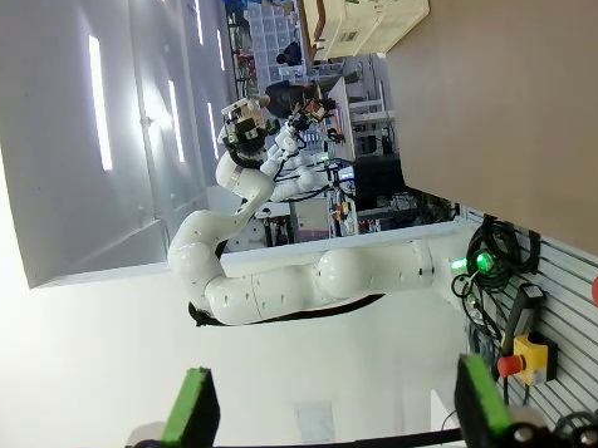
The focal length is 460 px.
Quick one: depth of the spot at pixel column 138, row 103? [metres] 4.44
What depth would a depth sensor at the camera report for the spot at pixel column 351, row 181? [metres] 3.52
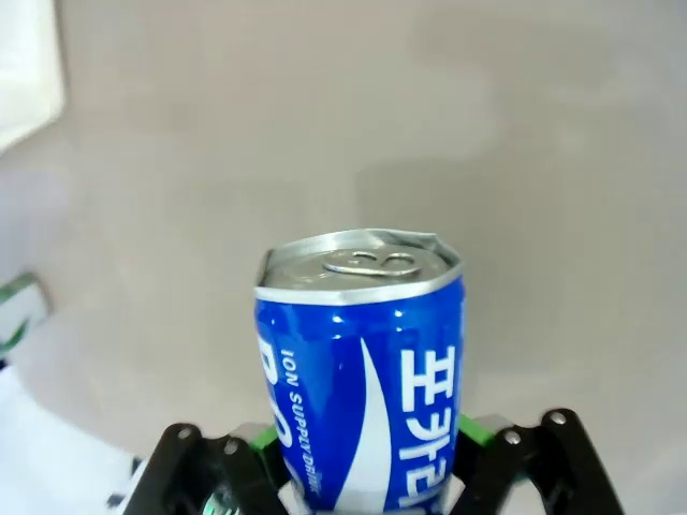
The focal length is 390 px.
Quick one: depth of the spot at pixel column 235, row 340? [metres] 0.23
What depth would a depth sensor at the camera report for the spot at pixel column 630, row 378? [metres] 0.16
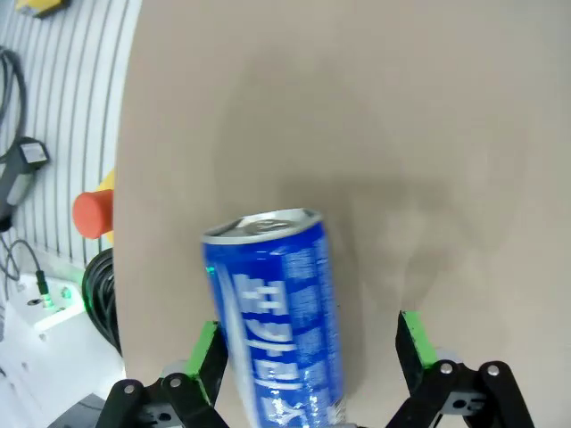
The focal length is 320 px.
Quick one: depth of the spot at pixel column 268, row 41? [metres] 0.14
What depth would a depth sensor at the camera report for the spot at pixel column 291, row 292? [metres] 0.12
